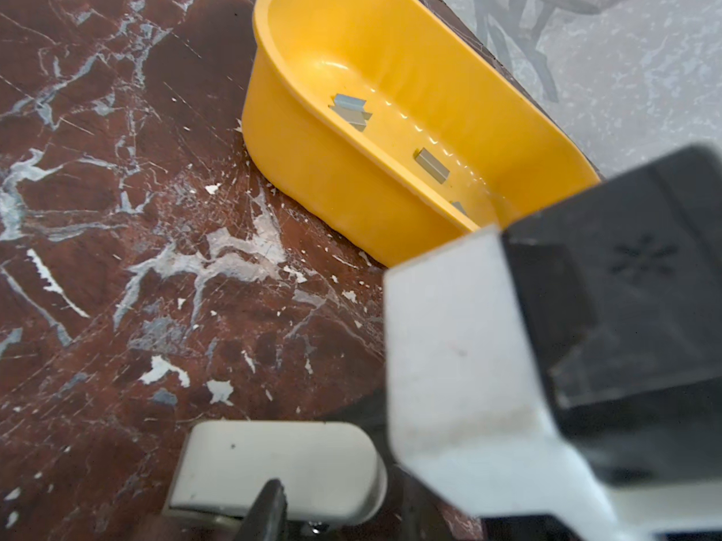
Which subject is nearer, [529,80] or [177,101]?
[177,101]

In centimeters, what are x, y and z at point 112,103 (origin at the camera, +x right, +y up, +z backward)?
(-12.2, 7.6, -18.5)

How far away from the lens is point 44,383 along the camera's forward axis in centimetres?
12.4

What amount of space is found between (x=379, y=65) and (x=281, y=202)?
0.457 ft

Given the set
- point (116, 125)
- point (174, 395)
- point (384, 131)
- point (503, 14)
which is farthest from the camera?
point (503, 14)

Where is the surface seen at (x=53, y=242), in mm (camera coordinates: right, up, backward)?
(-119, 10, -144)

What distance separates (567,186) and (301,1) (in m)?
0.218

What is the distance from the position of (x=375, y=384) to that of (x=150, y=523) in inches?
4.17

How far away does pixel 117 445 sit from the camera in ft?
0.417

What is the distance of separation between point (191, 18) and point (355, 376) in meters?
0.229

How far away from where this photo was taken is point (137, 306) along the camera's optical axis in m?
0.150

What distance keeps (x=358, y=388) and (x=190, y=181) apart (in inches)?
4.95

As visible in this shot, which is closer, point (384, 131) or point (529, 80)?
point (384, 131)

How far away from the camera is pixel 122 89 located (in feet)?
0.629

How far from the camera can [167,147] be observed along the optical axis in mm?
190

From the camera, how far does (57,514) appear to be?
112mm

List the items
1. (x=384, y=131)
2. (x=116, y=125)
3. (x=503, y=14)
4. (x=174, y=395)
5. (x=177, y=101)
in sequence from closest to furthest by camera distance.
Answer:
(x=174, y=395) → (x=116, y=125) → (x=177, y=101) → (x=384, y=131) → (x=503, y=14)

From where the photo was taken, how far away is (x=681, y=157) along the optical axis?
0.164ft

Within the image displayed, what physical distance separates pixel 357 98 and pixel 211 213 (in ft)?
0.490

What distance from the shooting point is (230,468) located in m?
0.111

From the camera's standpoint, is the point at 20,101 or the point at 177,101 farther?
the point at 177,101

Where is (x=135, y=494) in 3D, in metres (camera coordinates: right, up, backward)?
(-0.075, -0.069, -0.124)

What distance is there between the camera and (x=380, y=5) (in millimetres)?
257
